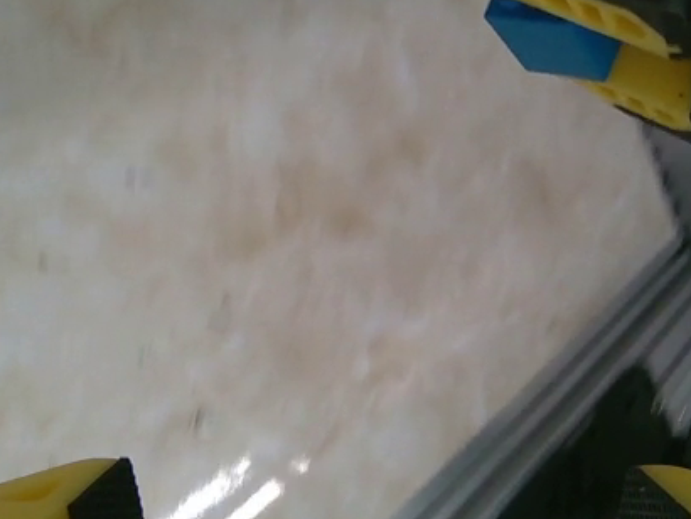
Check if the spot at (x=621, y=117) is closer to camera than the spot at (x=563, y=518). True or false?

false

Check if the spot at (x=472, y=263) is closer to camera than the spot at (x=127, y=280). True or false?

false

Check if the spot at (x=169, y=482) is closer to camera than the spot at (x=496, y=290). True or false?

true

